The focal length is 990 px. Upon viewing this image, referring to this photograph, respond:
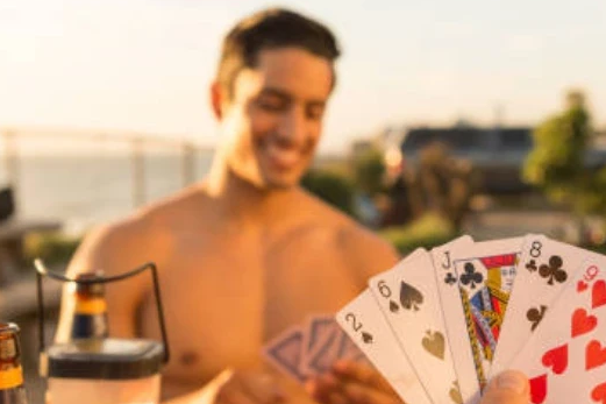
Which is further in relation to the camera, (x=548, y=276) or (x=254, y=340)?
(x=254, y=340)

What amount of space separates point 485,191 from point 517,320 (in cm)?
1868

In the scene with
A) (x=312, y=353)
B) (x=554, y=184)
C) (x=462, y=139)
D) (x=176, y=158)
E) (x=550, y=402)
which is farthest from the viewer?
(x=462, y=139)

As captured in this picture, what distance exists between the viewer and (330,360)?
1.71m

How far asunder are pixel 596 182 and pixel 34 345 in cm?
642

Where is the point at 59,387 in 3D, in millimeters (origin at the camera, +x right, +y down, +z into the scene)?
(-289, 220, 1180)

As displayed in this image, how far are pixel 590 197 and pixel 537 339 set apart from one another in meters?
10.2

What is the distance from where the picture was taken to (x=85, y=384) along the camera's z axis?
3.97 feet

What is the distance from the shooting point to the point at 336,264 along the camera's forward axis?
6.57 ft

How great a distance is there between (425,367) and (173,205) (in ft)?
3.90

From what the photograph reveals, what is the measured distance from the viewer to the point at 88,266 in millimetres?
1810

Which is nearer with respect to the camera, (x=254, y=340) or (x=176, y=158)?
(x=254, y=340)

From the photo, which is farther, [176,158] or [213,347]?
[176,158]

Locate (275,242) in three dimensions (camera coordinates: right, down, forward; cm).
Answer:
(-6, 8, 197)

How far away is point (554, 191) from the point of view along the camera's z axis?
9767 millimetres

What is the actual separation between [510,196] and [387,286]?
61.7 feet

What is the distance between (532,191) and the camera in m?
19.2

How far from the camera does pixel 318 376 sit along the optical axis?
5.56ft

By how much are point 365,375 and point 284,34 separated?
643 millimetres

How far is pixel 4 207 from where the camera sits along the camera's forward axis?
290 inches

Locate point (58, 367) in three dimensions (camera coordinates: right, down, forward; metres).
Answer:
(-0.27, 0.18, 1.10)

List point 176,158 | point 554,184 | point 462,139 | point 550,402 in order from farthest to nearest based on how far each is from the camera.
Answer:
point 462,139 → point 176,158 → point 554,184 → point 550,402

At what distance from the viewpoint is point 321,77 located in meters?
1.83
